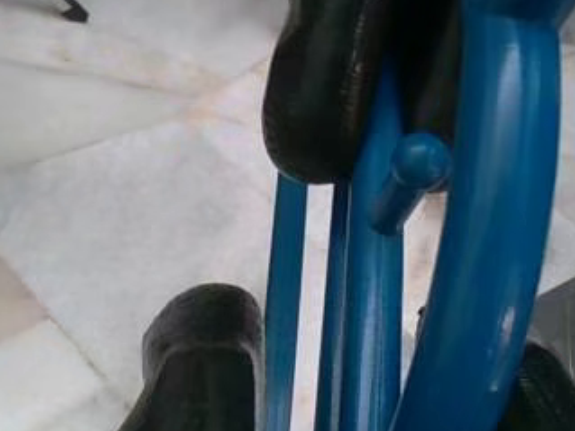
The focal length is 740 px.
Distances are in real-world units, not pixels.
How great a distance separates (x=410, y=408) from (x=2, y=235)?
0.912 metres

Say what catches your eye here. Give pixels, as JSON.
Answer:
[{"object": "blue hanger", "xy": [467, 269]}]

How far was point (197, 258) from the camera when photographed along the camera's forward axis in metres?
0.914

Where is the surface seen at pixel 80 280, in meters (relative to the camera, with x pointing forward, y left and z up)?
(0.878, 0.253, -0.080)

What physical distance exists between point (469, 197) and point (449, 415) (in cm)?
1.8

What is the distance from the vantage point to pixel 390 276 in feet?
0.301

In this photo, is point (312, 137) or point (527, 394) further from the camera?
point (312, 137)

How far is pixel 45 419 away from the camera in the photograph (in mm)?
786

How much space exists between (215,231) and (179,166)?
11.1 centimetres

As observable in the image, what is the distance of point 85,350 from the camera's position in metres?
0.833

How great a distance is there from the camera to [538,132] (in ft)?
0.190

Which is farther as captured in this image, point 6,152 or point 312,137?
point 6,152

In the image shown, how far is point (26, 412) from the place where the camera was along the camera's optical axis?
787 millimetres

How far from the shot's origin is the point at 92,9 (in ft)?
3.661

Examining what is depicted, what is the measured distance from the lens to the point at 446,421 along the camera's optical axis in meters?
0.060

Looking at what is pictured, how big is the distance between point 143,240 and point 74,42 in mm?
353

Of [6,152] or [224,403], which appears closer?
[224,403]

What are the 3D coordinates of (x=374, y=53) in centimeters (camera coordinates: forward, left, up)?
(9.0, -1.0, 2.0)
